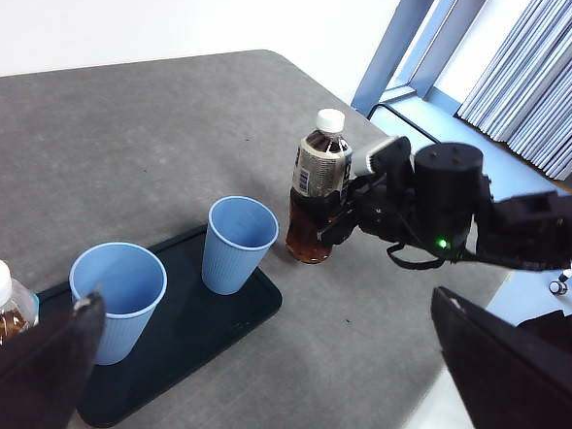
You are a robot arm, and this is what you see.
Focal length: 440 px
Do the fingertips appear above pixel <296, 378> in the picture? Yep.
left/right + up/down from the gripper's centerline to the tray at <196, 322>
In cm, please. Left: 8.7 centimetres, down: 25.2 centimetres.
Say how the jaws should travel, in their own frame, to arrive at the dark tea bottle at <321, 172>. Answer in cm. Right: 6.0 centimetres, down: 8.3 centimetres, forward: 39.0 centimetres.
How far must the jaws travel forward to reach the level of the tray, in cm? Approximately 33.2 centimetres.
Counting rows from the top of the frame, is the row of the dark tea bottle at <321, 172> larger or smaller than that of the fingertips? Smaller.
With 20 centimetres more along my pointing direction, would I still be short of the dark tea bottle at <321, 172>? Yep.
